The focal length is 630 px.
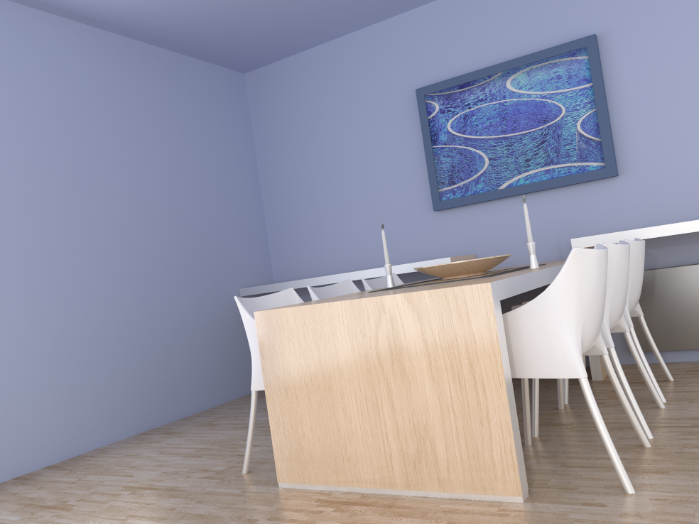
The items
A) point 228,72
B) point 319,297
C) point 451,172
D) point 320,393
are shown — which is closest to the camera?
point 320,393

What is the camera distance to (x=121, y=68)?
434 cm

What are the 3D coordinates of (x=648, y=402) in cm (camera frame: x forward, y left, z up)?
(303, -143, -68)

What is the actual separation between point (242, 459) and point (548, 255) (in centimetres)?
242

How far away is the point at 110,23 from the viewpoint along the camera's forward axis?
4167mm

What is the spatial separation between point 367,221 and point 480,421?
2.99 meters

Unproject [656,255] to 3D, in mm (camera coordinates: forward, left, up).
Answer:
(3906, -1901, 42)

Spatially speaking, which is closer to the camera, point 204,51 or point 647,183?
point 647,183

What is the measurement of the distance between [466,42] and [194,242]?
2.45 metres

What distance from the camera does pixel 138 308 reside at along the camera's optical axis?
4187mm

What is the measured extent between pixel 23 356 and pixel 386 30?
335 centimetres

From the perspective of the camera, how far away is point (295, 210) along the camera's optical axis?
530cm

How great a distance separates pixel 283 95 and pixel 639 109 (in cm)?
277

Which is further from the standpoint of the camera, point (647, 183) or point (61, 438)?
point (647, 183)

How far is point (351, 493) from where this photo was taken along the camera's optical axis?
2.36 m

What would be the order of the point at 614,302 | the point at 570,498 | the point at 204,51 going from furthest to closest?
the point at 204,51, the point at 614,302, the point at 570,498

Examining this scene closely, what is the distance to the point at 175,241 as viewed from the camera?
14.9 ft

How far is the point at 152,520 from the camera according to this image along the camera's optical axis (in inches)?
93.4

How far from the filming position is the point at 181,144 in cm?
473

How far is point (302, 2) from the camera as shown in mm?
4277

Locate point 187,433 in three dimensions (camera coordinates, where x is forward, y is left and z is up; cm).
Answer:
(385, 99, -105)

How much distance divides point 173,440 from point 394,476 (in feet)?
6.19
